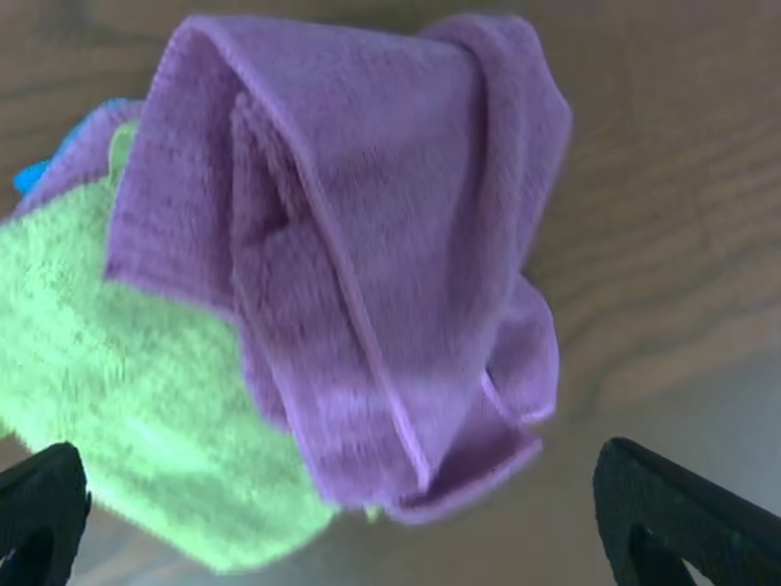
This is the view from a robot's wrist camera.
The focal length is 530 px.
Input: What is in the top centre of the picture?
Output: A crumpled purple cloth
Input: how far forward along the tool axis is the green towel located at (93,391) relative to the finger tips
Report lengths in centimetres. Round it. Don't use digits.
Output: seven centimetres
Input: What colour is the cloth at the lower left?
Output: It is light green.
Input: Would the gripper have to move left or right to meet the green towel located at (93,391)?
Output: left
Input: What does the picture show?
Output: Crumpled purple and light green cloths, with a bit of something blue, lie on a brown wood-grain surface, with dark gripper fingers at the bottom corners.
